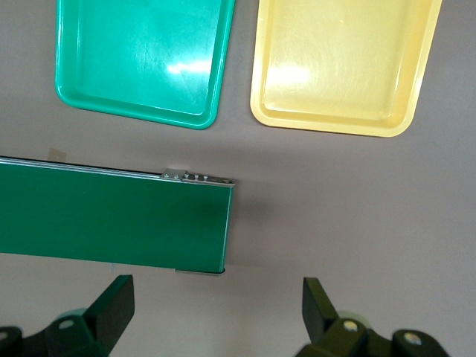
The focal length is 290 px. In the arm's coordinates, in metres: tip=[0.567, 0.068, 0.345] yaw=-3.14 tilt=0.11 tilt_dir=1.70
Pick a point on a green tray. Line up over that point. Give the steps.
Green tray: at (144, 59)
Where the gripper would land: (229, 169)
Gap right in the image ≈ -0.132 m
Gap up in the image ≈ 0.182 m
Image right, in the arm's axes = (cos(yaw), sin(yaw)) = (cos(-3.14), sin(-3.14)) = (-1.000, -0.002)
Image up, in the arm's axes = (-sin(yaw), cos(yaw)) = (0.002, -1.000)
Move = gap right × image right + gap up × image up = -0.132 × (-1.000, -0.002) + 0.182 × (0.002, -1.000) = (0.132, -0.182) m
Goal = tip + move = (0.567, 0.068) + (0.132, -0.182) = (0.699, -0.114) m
Distance to move = √(0.132² + (-0.182)²) = 0.225 m
Lined up to begin with (within 0.02 m)? 0.225 ≥ 0.02, so no
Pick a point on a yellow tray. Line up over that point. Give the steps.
Yellow tray: at (341, 63)
Where the gripper would land: (229, 169)
Gap right in the image ≈ 0.183 m
Gap up in the image ≈ 0.174 m
Image right, in the arm's axes = (cos(yaw), sin(yaw)) = (cos(-3.14), sin(-3.14)) = (-1.000, -0.002)
Image up, in the arm's axes = (-sin(yaw), cos(yaw)) = (0.002, -1.000)
Move = gap right × image right + gap up × image up = 0.183 × (-1.000, -0.002) + 0.174 × (0.002, -1.000) = (-0.183, -0.174) m
Goal = tip + move = (0.567, 0.068) + (-0.183, -0.174) = (0.384, -0.106) m
Distance to move = √((-0.183)² + (-0.174)²) = 0.253 m
Lined up to begin with (within 0.02 m)? 0.253 ≥ 0.02, so no
